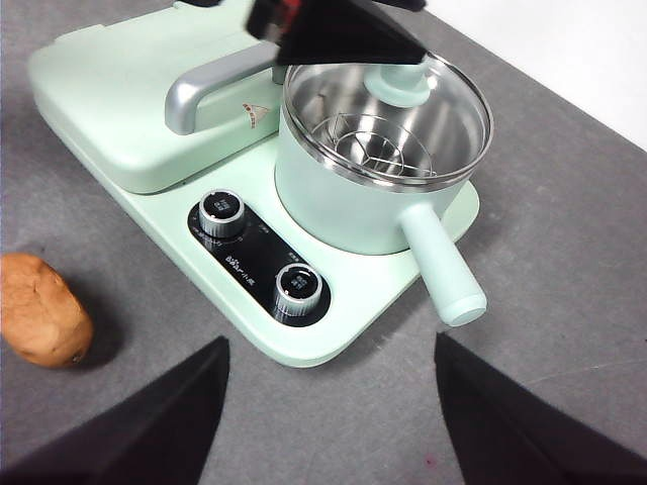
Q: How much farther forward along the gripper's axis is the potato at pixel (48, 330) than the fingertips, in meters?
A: about 0.153 meters
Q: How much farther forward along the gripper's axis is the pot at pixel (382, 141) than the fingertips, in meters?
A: about 0.296 meters
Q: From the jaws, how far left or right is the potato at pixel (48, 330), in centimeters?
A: left: 18.5 centimeters
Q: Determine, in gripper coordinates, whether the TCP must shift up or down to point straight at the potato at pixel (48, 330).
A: down
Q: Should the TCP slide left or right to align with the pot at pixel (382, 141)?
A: right
